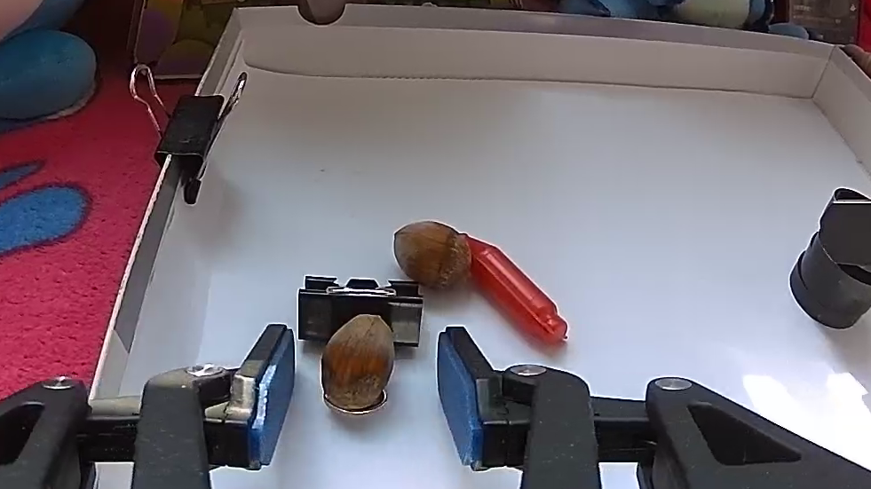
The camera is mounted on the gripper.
> If this photo were rotated 180 degrees, which side of the brown hazelnut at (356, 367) would the black binder clip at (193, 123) be on: left or right?
Options: left | right
right
> To carry something from the black binder clip over to the brown hazelnut, which direction in the camera image does the arm travel, right or left?
Options: left | right
right
> Because of the white cardboard tray at (657, 171), which side of the frame is the risky lane, left or right?
Options: right | left
right
